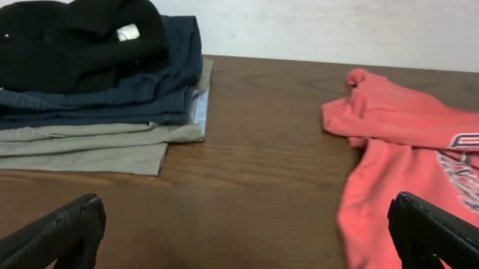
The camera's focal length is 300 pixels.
the cloth seen at [44, 37] horizontal offset from tool tip:
Left by 0.26 m
the white tag z distance from camera:
0.42 m
side offset the white tag:
Left by 0.17 m
